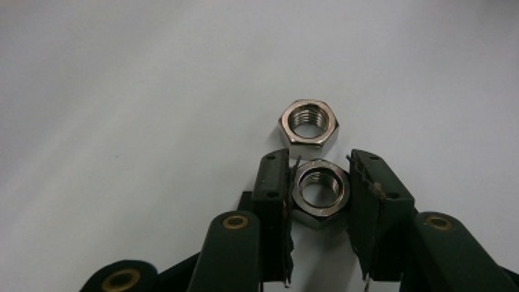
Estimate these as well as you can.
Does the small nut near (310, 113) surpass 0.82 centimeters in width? yes
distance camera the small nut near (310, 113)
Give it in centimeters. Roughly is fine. 11
